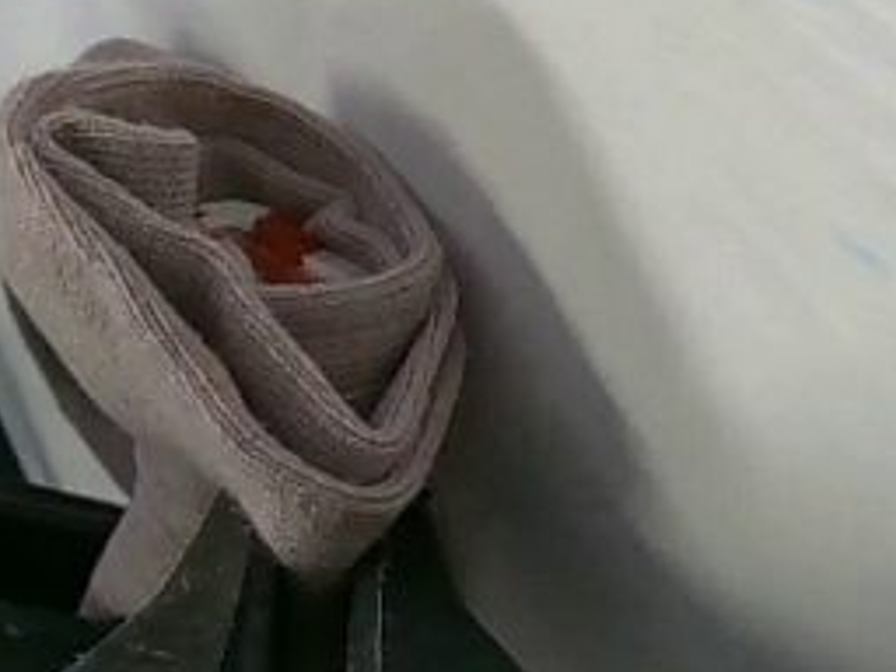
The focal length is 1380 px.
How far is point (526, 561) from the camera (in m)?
0.143
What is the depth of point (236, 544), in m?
0.118
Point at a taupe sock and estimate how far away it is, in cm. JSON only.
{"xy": [302, 397], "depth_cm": 12.1}
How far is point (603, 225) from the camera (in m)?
0.115
